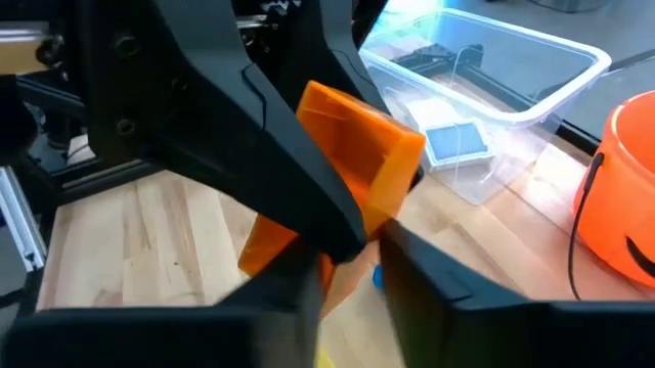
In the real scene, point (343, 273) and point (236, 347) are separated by 6.7 cm, point to point.
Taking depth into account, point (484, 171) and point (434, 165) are 7.0 cm apart.
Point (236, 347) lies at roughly 3.6 cm from the camera.
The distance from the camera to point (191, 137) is 9.0 cm.
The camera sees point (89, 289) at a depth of 39.8 cm.
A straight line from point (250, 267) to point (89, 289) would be 40.5 cm long.
